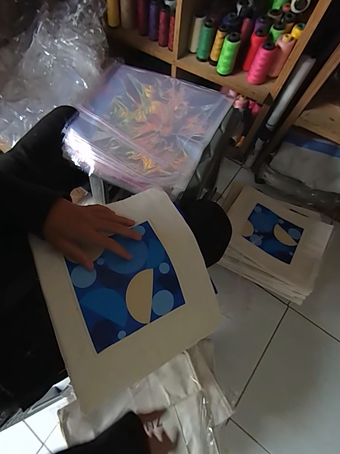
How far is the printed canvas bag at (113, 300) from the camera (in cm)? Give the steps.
Edge pixels: (105, 206), (165, 363)
Actual span ≈ 27.1 cm
Span in pixels = √((165 - 105)² + (363 - 206)²) = 168 px
Focal length ≈ 250 px
Depth = focal length × actual span / span in pixels = 250 × 27.1 / 168 = 40.3 cm
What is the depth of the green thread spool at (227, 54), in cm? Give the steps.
Edge pixels: (234, 32), (222, 76)
Actual span ≈ 13.7 cm
Span in pixels = √((234 - 222)² + (76 - 32)²) = 46 px
Depth = focal length × actual span / span in pixels = 250 × 13.7 / 46 = 74.5 cm
